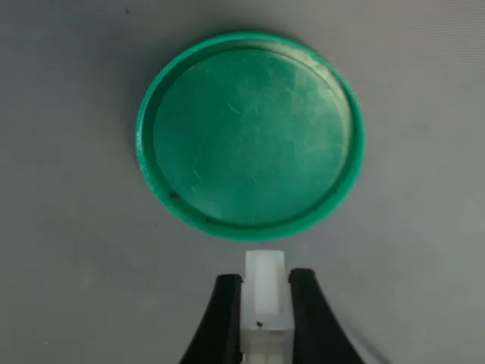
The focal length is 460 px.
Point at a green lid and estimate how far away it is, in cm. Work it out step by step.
Position in the image: (250, 128)
Edge pixels: (136, 135), (363, 135)
Span in the image = 363 - 136 = 227 px
Real span: about 8.6 cm
Depth = focal length * real span / span in the image = 460 * 8.6 / 227 = 17.4 cm
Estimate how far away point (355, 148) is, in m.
0.179
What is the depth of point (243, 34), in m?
0.156
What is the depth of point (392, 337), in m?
0.239
